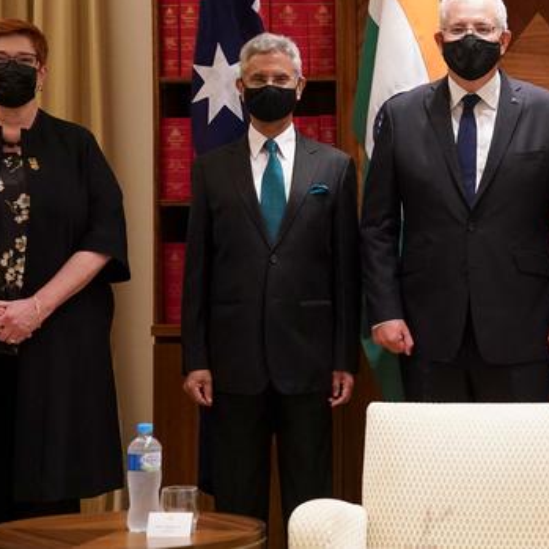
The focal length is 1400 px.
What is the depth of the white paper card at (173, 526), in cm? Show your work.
Edge pixels: (146, 526), (194, 527)
True size ≈ 10.0 cm
Size in the image = sqrt((194 - 146)^2 + (527 - 526)^2) = 48 px
Depth = focal length * true size / size in the image = 1400 * 10.0 / 48 = 291.7 cm
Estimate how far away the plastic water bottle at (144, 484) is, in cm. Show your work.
Edge pixels: (144, 422), (144, 532)
True size ≈ 23.8 cm
Size in the image = 532 - 422 = 110 px
Depth = focal length * true size / size in the image = 1400 * 23.8 / 110 = 302.9 cm
